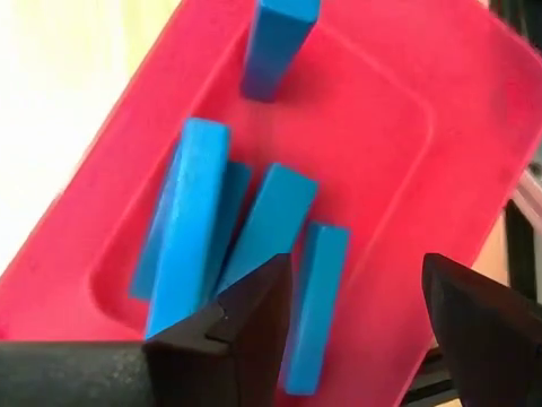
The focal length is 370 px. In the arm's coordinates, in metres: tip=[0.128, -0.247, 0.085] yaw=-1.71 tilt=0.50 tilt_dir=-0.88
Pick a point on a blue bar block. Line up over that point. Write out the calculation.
Blue bar block: pixel (288, 190)
Spot straight below the gripper: (301, 252)
Offset right in the picture: about -0.010 m
Offset up in the picture: about 0.026 m
Picture right, in the arm's axes = (cos(yaw), sin(yaw)) = (cos(-1.71), sin(-1.71)) = (-0.139, -0.990)
Picture up, in the arm's axes = (-sin(yaw), cos(yaw)) = (0.990, -0.139)
Move = offset right * picture right + offset up * picture up = -0.010 * (-0.139, -0.990) + 0.026 * (0.990, -0.139) = (0.027, 0.006) m
New position = tip + move = (0.128, -0.247) + (0.027, 0.006) = (0.155, -0.241) m
Distance to move = sqrt(0.027^2 + 0.006^2) = 0.028 m
Lined up before moving (within 0.02 m)? 0.028 >= 0.02, so no
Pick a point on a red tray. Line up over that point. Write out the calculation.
Red tray: pixel (405, 119)
Spot straight below the gripper: (301, 252)
Offset right in the picture: about 0.062 m
Offset up in the picture: about 0.066 m
Picture right, in the arm's axes = (cos(yaw), sin(yaw)) = (cos(-1.71), sin(-1.71)) = (-0.139, -0.990)
Picture up, in the arm's axes = (-sin(yaw), cos(yaw)) = (0.990, -0.139)
Move = offset right * picture right + offset up * picture up = 0.062 * (-0.139, -0.990) + 0.066 * (0.990, -0.139) = (0.057, -0.071) m
New position = tip + move = (0.128, -0.247) + (0.057, -0.071) = (0.185, -0.318) m
Distance to move = sqrt(0.057^2 + (-0.071)^2) = 0.091 m
Lined up before moving (within 0.02 m)? 0.091 >= 0.02, so no
